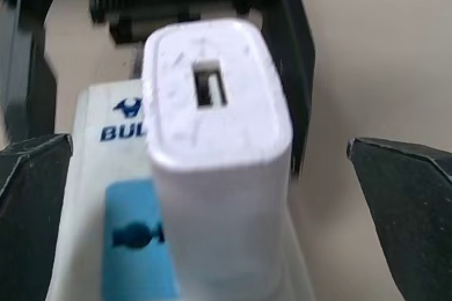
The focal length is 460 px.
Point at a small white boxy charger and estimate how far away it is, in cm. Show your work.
Position in the image: (217, 117)
Endpoints: (151, 171), (290, 155)
Apparent size = √((290 − 151)² + (171 − 155)²) = 140 px
True size ≈ 2.2 cm
Depth = focal length × true size ÷ apparent size = 460 × 2.2 ÷ 140 = 7.2 cm
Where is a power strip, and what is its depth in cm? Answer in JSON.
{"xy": [114, 278], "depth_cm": 9.9}
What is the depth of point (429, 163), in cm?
7.5
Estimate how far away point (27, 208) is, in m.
0.074
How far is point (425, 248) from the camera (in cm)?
7.6
